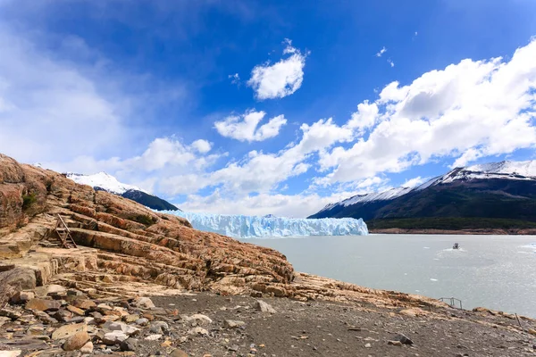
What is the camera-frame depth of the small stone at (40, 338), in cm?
587.1
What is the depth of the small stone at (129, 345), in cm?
596.5
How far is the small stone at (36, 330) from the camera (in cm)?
623.4
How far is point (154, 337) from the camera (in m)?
6.867
